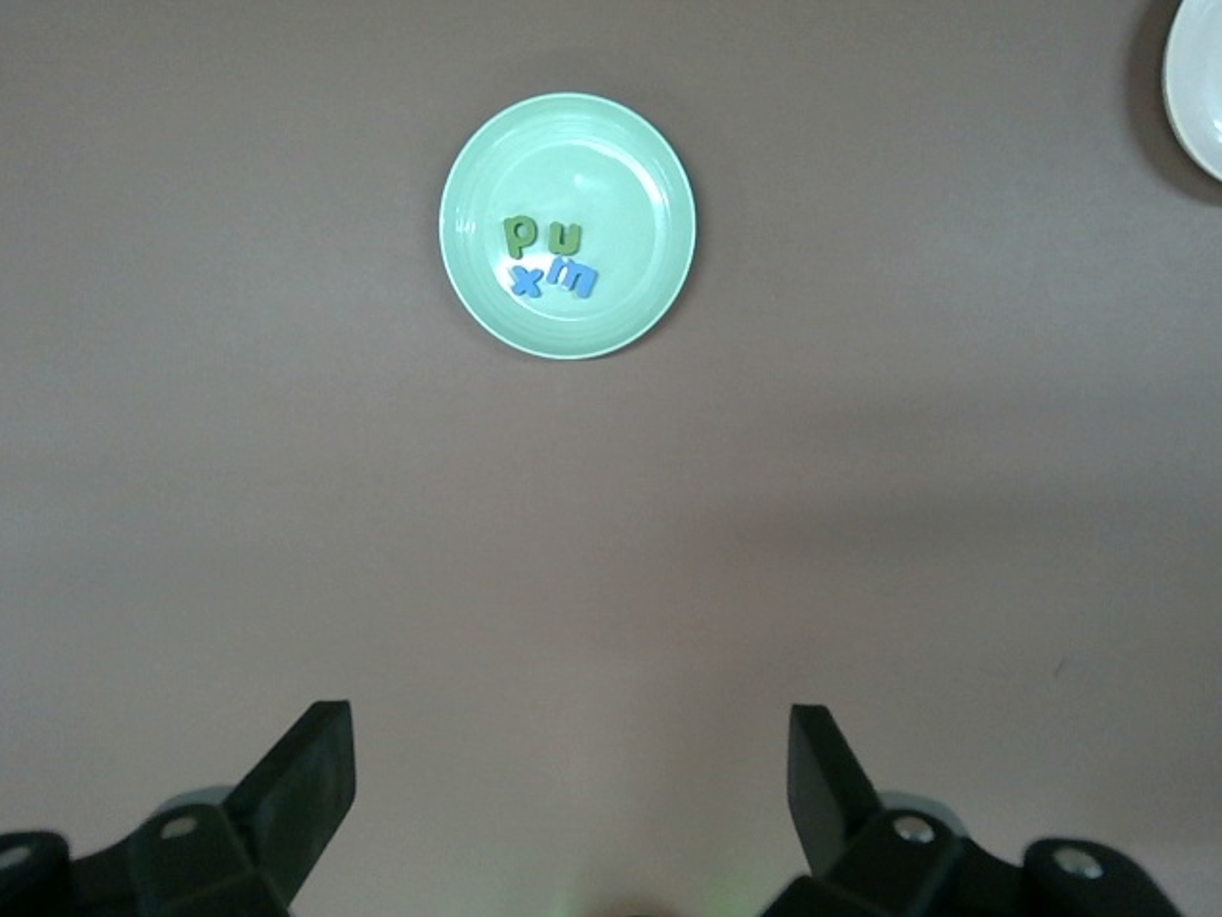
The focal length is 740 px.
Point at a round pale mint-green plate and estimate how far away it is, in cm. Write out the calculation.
Position in the image: (569, 161)
Endpoints: (568, 94), (568, 358)
Apparent size = 358 - 94 = 264 px
Actual size ≈ 19.9 cm
Distance = focal length · actual size / apparent size = 740 · 19.9 / 264 = 55.8 cm
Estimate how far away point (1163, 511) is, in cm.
61.5
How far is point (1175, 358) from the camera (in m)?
0.593
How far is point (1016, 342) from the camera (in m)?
0.596
